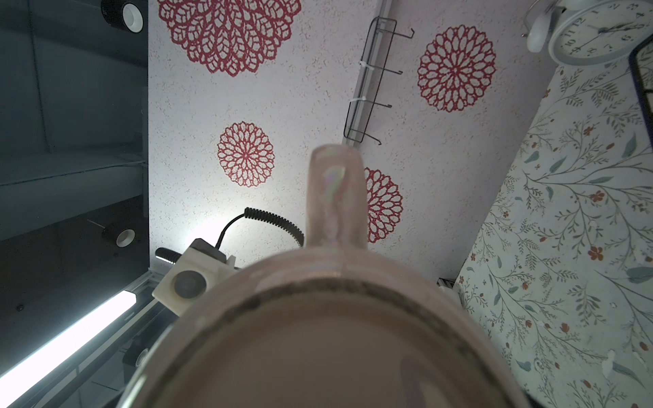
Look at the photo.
Q: Is the point at 386,165 farther from the camera than the point at 571,391, or is it the other way around?
A: the point at 386,165
Q: I'd like the distance from the camera to the point at 569,207. Report lengths in centimeters.
A: 35.7 centimetres
Q: Which is the more distant of the point at 540,26 and the point at 193,49?
A: the point at 193,49
Q: How far into the scene is the point at 439,258, counting from the camera? Report lengths in centimeters.
A: 66.5 centimetres
Q: Give me the depth of the point at 201,64. Report lengths in centimeters.
A: 59.5 centimetres
Q: What is the distance between the point at 201,64 and the point at 569,207, measured point to point? Report lengths in centimeters.
A: 81.7 centimetres
